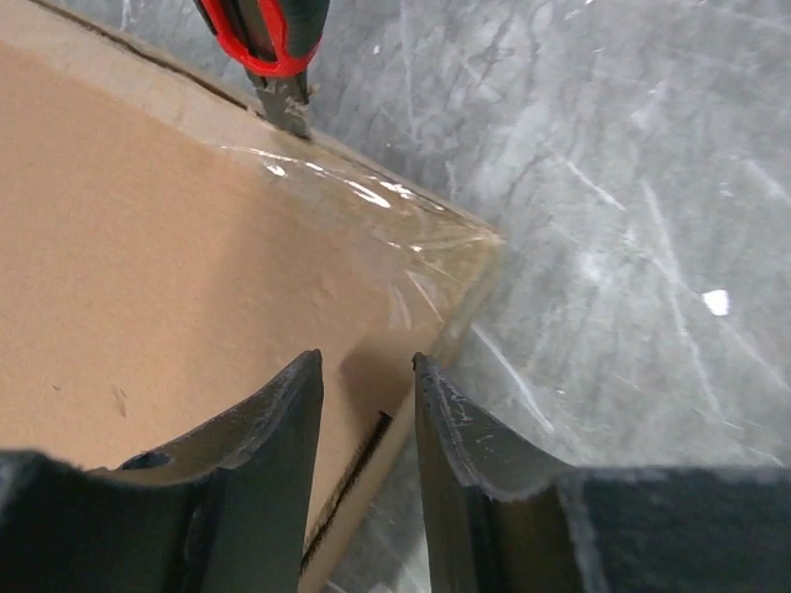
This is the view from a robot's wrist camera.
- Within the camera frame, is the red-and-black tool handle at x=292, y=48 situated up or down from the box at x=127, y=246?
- up
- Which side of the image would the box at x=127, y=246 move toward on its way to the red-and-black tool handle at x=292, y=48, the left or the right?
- right
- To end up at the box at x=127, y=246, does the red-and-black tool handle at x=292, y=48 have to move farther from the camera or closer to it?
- farther
